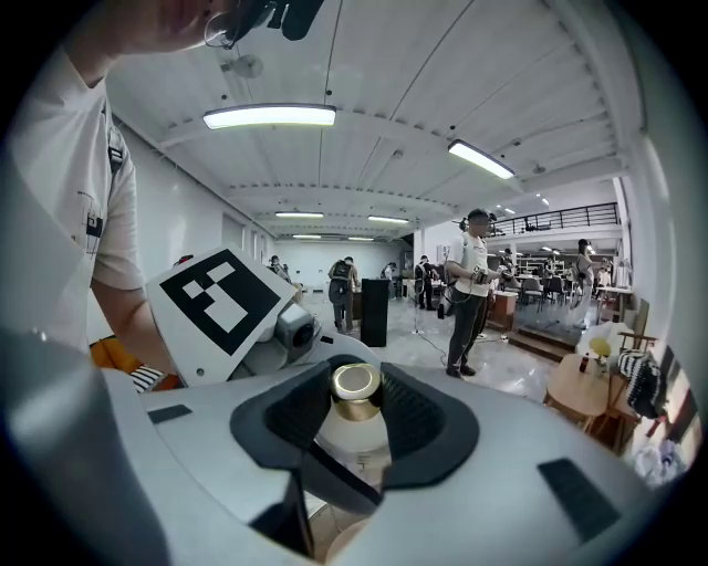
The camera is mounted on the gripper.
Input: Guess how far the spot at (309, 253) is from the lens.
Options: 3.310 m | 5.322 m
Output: 5.322 m
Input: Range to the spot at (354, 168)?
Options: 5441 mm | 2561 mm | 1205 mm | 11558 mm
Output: 2561 mm
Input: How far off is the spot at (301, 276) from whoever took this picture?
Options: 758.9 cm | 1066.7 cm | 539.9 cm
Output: 539.9 cm
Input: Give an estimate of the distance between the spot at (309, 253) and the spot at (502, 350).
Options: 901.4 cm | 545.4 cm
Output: 545.4 cm
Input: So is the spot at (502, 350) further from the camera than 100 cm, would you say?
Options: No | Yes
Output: Yes
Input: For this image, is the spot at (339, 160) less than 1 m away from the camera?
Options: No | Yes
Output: No
